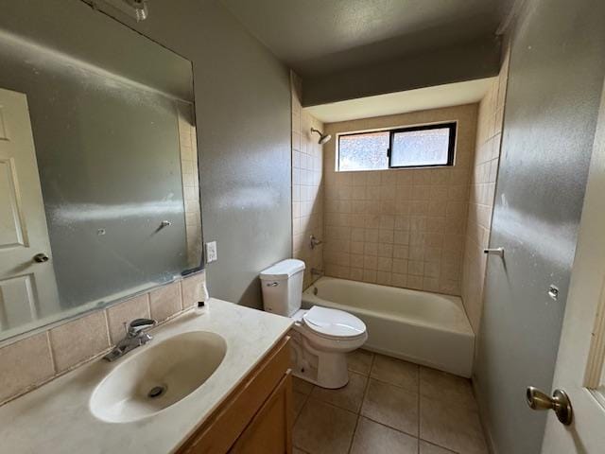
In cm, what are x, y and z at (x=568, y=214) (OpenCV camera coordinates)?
(78, -4, 71)

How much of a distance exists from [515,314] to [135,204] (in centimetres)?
166

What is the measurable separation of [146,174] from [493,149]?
1972 millimetres

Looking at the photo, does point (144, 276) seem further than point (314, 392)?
No

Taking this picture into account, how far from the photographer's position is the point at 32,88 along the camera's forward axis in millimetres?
695

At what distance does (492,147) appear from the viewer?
5.14 ft

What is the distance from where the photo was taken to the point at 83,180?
81cm

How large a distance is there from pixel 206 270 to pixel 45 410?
28.6 inches

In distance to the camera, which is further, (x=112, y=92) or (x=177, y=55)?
(x=177, y=55)

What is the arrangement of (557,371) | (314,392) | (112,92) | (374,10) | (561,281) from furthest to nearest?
(314,392)
(374,10)
(112,92)
(561,281)
(557,371)

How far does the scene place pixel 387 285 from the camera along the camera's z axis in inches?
103

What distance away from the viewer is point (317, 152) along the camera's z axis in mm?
2561

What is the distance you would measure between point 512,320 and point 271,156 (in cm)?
165

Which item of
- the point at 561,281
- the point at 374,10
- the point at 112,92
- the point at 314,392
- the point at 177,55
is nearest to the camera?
the point at 561,281

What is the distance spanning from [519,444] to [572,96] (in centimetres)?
124

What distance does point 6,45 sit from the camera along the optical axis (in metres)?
0.65

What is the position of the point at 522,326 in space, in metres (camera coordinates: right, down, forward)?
(0.87, 0.40, 0.95)

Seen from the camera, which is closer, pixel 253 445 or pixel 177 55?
pixel 253 445

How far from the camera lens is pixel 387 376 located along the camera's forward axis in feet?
5.97

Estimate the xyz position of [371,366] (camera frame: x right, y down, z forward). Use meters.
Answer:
(0.56, 1.12, 1.93)

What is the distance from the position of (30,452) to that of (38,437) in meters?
0.04

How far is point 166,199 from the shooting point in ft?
3.57

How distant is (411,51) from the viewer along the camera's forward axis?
1724 millimetres
